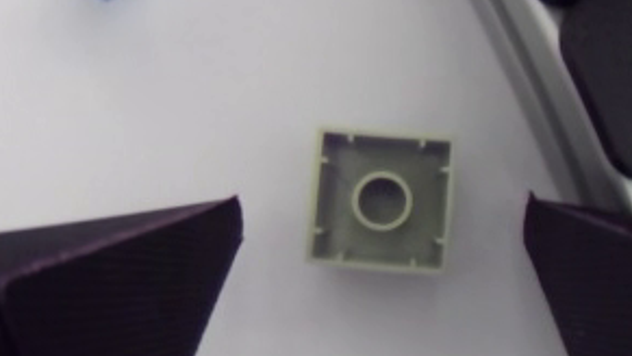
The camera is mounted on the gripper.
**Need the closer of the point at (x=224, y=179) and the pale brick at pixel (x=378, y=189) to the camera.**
the pale brick at pixel (x=378, y=189)

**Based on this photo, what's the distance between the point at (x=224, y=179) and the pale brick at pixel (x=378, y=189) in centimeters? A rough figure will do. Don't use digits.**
five centimetres

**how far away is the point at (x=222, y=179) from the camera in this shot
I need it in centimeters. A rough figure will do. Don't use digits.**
fourteen centimetres

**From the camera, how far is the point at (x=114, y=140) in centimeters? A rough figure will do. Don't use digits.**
fifteen centimetres

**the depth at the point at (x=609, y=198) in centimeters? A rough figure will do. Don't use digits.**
nine centimetres

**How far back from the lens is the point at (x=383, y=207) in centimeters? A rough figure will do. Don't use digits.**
eleven centimetres

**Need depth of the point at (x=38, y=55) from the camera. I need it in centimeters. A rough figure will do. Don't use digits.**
fifteen centimetres

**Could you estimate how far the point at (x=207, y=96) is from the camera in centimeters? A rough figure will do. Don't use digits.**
fourteen centimetres

